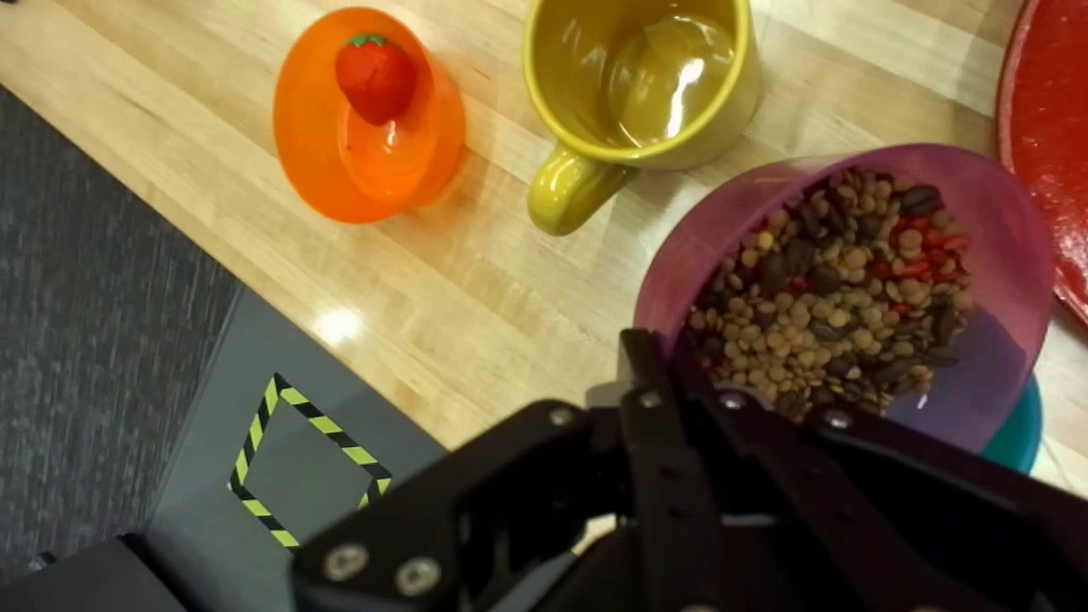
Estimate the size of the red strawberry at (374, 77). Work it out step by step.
Real size ≈ 4.4 cm
Edge pixels: (349, 103), (403, 49)
Apparent size = √((403 − 349)² + (103 − 49)²) = 76 px
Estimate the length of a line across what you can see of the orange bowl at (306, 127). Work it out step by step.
Real size ≈ 11.8 cm
Edge pixels: (275, 140), (456, 86)
Apparent size = √((456 − 275)² + (140 − 86)²) = 189 px
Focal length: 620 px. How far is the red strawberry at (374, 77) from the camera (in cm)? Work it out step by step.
Depth = focal length × real size / apparent size = 620 × 4.4 / 76 = 35.9 cm
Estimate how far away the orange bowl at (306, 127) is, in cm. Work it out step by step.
Depth = focal length × real size / apparent size = 620 × 11.8 / 189 = 38.7 cm
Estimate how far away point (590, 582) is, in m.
0.08
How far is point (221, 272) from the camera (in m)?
1.93
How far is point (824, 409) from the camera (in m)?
0.12
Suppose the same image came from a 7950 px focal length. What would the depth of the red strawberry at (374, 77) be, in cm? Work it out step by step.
Depth = focal length × real size / apparent size = 7950 × 4.4 / 76 = 460.3 cm
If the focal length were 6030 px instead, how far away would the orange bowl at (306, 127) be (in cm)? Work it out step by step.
Depth = focal length × real size / apparent size = 6030 × 11.8 / 189 = 376.5 cm
